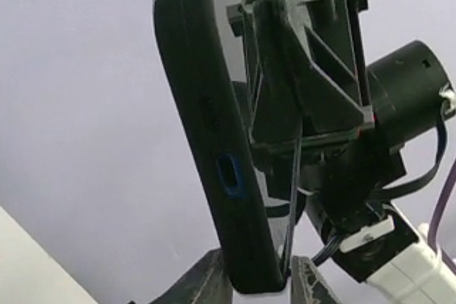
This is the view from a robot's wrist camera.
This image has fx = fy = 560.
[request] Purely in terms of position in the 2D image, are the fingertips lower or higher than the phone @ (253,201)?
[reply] lower
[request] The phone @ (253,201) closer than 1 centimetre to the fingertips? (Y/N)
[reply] N
